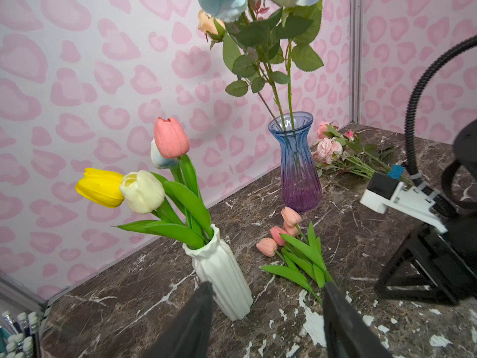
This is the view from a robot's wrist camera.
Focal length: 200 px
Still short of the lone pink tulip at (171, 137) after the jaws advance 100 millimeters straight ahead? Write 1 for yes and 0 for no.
1
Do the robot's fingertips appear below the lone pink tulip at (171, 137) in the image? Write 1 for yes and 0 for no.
1.
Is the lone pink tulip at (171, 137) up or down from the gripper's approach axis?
Up.
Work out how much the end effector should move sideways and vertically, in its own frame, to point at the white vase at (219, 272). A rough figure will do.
3 inches left, 6 inches down.
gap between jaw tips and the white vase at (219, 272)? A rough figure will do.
9 inches.
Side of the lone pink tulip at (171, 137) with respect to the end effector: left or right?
Left.
